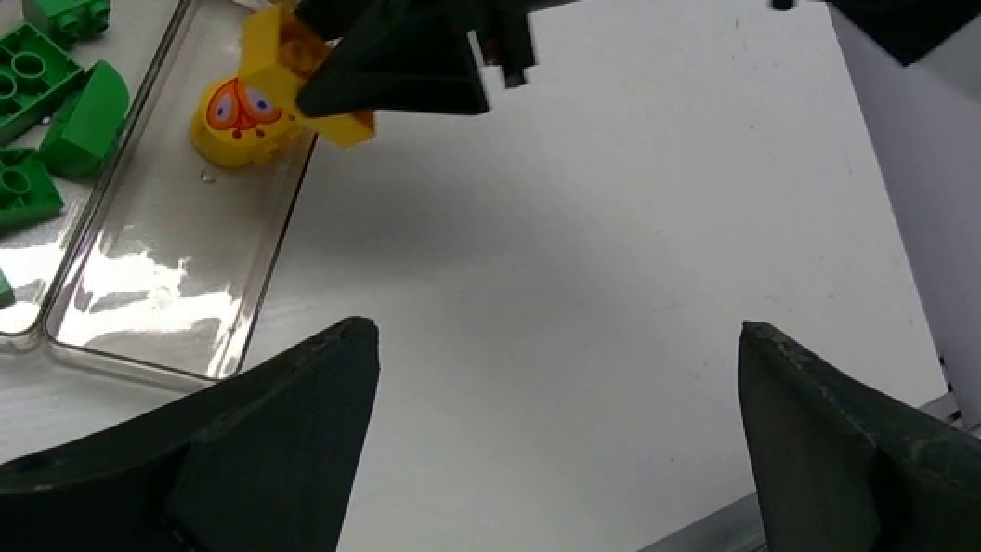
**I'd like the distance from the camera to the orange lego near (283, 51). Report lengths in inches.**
11.6 in

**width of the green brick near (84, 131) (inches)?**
1.1 in

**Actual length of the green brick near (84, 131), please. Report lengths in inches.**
2.2 in

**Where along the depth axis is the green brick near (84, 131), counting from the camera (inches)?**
13.2 in

